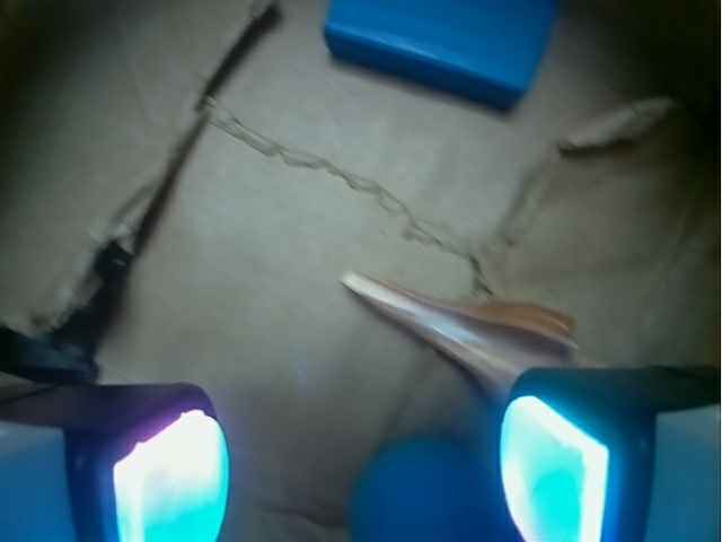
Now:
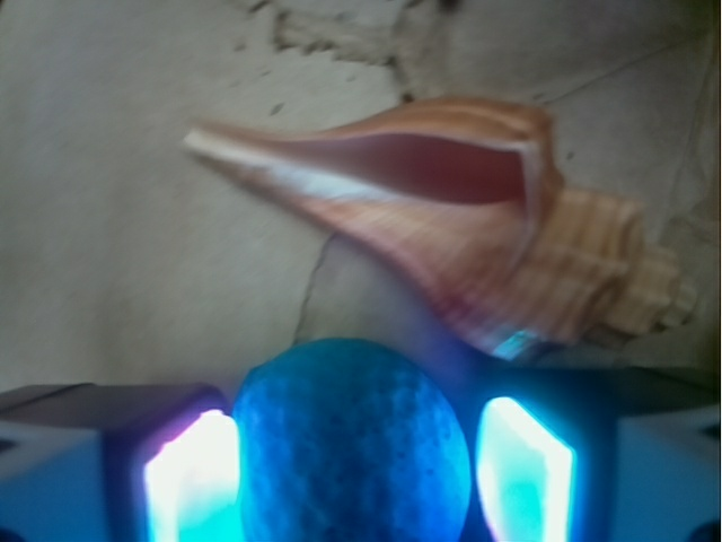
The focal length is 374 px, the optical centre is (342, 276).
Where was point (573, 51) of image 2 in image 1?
[574, 268]
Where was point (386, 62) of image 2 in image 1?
[470, 259]
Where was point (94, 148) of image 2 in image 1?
[278, 272]
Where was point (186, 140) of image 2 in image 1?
[341, 280]
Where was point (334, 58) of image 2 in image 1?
[440, 249]
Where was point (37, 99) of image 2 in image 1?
[239, 232]
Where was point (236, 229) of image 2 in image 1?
[364, 337]
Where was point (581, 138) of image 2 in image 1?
[571, 315]
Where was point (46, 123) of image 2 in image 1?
[244, 249]
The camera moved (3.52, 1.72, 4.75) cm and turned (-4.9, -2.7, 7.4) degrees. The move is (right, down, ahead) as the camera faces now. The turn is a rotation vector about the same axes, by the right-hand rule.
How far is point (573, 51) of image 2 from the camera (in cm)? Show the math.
Same point in image 1: (574, 268)
Lens distortion: too large to triangulate
Depth by eye: about 5.9 cm
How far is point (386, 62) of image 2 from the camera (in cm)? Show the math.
Same point in image 1: (470, 259)
Lens distortion: small
Corrected for the turn = (470, 259) rotated by (4.9, 2.7, -7.4) degrees = (486, 208)
Parallax in y = 208 - 62 = 146 px
Pixels from centre = 208 - 276 = -68 px
Depth = (focal length * move down - pixels from centre * move ahead) / parallax = (374 * 1.72 - (-68) * 4.75) / 146 = (643.28 - (-323)) / 146 = 966.28 / 146 = 6.6 cm
